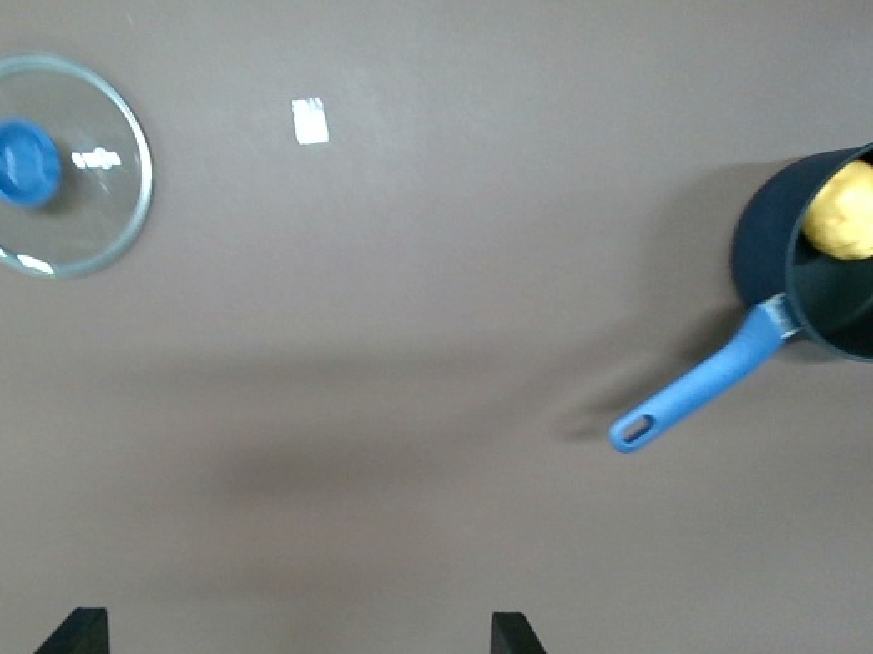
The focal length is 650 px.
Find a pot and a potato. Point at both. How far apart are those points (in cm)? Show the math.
Pot: at (815, 264), depth ≈ 55.3 cm
Potato: at (843, 211), depth ≈ 50.4 cm
Difference in the image plane ≈ 3.6 cm
Depth difference = 55.3 − 50.4 = 4.9 cm
Distance = √(difference in the image plane² + depth difference²) = √(3.6² + 4.9²) = 6.1 cm
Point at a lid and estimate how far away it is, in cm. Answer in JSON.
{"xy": [44, 164], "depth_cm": 48.0}
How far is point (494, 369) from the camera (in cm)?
58.0
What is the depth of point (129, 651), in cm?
64.5
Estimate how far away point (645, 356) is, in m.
0.581
